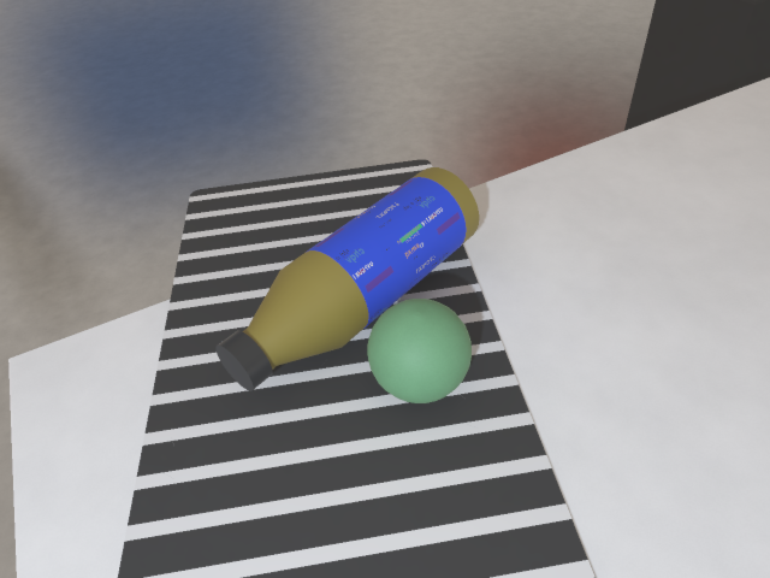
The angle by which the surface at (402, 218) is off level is 21 deg.
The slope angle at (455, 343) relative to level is 51 deg.
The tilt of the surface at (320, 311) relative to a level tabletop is 54 deg.
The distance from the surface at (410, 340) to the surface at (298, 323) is 6.3 centimetres.
